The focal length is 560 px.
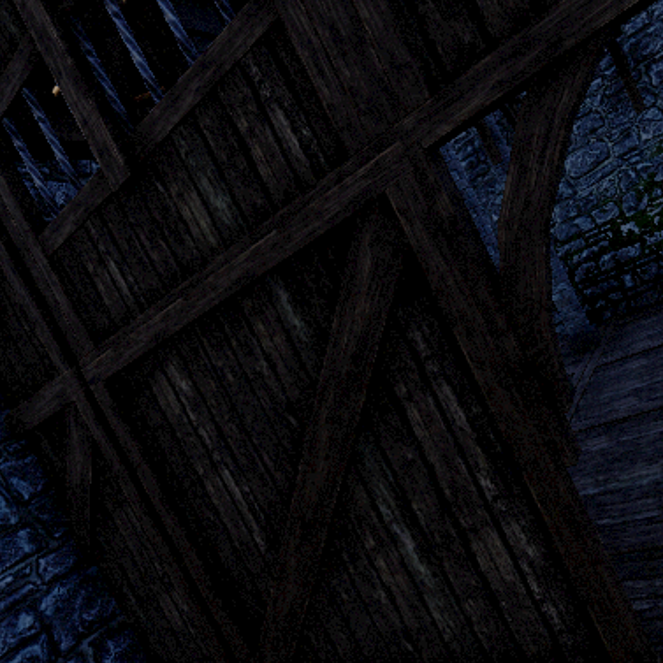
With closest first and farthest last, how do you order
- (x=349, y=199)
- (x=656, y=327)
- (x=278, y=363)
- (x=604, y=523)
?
(x=349, y=199), (x=278, y=363), (x=604, y=523), (x=656, y=327)

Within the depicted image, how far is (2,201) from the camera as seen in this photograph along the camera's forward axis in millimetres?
4291

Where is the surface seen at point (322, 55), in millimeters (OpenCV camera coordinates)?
(-35, -1245, 2710)

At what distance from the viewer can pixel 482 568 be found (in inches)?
118

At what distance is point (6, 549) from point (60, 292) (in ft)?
7.61

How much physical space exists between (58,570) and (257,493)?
2473 millimetres

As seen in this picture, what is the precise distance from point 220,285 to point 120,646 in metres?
3.81

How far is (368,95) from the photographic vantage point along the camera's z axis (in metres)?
2.64

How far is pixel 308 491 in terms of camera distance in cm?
343

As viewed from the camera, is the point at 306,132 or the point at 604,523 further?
the point at 604,523

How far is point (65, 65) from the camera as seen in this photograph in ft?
11.4

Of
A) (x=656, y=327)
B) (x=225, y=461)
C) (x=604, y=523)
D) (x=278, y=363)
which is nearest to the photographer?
(x=278, y=363)

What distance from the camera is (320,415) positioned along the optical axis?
3.24m

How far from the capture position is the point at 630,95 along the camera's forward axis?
38.6 feet

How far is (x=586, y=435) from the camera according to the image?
22.4ft

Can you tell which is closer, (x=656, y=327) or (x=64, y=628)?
(x=64, y=628)

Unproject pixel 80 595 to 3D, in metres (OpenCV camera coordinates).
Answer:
(-2.27, 2.41, 4.97)

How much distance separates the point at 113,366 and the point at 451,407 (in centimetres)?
251

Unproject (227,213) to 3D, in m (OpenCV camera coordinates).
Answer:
(-0.58, -0.64, 3.27)

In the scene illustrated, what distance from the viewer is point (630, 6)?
6.74ft

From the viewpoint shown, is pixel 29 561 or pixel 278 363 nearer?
pixel 278 363

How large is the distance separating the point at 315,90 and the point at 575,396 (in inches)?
282

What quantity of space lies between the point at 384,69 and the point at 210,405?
2.31 metres
